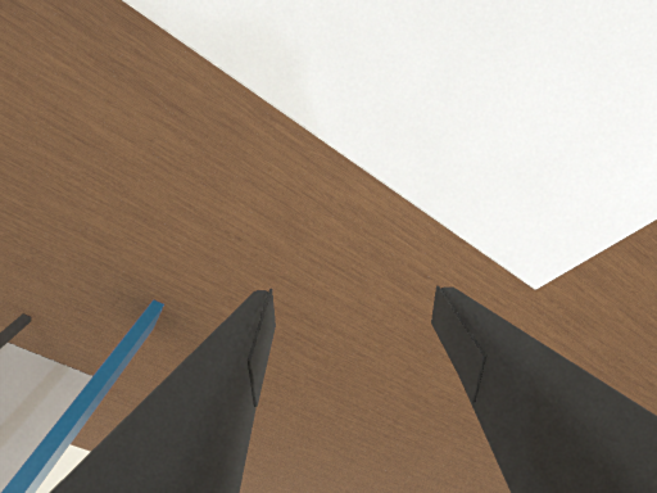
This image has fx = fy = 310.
From this vantage point, how far off is the surface at (303, 62)? Use centimeters. Reply in plain English.
The surface at (303, 62) has a depth from the camera of 17 cm.
What depth would a depth sensor at the camera report for the surface at (326, 157)? Use centimeters. Reply in plain English.
Measured from the camera, the surface at (326, 157) is 89 cm away.
Compare the depth of the surface at (10, 147) and the surface at (289, 8). Which is farther? Reply in plain English.
Comparing the surface at (289, 8) and the surface at (10, 147), the more distant object is the surface at (10, 147).
Determine whether the surface at (347, 258) is located at a distance greater than 50 cm from the camera. Write 1 for yes and 0 for no.
1
Hey, which is nearer the camera, the surface at (276, 173) or the surface at (462, 149)? Reply in plain English.
Comparing the surface at (276, 173) and the surface at (462, 149), the smaller distance from the camera belongs to the surface at (462, 149).
How far is the surface at (462, 149) away from the surface at (276, 173)? Use centimeters. Reply in plain English.
The distance from the surface at (462, 149) to the surface at (276, 173) is 82 cm.
